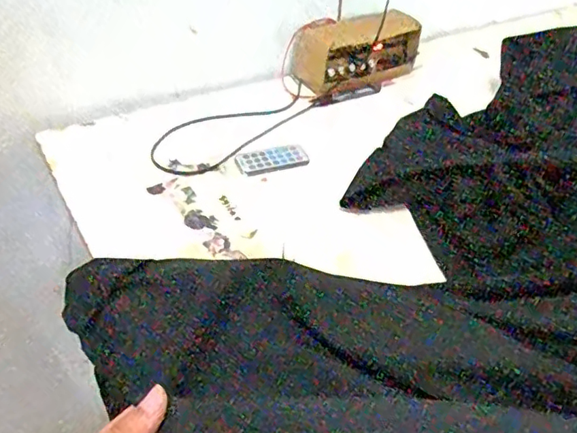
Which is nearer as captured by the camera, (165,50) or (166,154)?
(166,154)

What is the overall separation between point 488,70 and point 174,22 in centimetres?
50.2

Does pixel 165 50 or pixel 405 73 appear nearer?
pixel 165 50

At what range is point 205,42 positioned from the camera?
0.761 m

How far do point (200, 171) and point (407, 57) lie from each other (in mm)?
392

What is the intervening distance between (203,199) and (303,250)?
128 mm

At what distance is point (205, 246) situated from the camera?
0.550m

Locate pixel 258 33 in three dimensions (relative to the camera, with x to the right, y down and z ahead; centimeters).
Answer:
(-4.4, -27.0, 80.8)

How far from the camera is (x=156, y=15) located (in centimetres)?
67.7

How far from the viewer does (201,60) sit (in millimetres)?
778

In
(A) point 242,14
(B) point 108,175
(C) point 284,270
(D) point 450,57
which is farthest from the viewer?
(D) point 450,57

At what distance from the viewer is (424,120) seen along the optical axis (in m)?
0.648

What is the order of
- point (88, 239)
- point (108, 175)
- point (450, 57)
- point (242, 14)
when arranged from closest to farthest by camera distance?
point (88, 239) → point (108, 175) → point (242, 14) → point (450, 57)

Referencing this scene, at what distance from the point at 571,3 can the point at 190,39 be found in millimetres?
794

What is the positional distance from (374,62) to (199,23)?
25.6cm

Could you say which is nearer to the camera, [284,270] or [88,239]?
[284,270]

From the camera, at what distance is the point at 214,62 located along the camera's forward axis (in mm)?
793

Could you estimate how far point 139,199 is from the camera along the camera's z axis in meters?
0.590

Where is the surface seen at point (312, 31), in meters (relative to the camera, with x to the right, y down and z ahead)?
(0.034, -0.263, 0.783)

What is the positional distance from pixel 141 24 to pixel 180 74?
0.110 metres

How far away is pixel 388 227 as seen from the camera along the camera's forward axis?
58.3 centimetres

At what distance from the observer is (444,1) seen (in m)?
0.988

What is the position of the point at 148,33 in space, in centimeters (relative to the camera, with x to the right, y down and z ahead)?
(-17.4, -22.7, 68.3)
